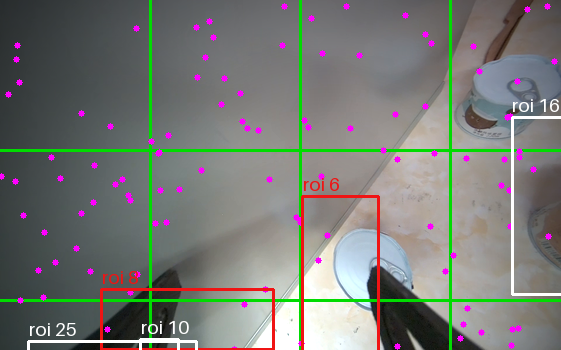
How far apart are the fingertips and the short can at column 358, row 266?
Measured from the fingertips, the short can at column 358, row 266 is 15.8 cm away.
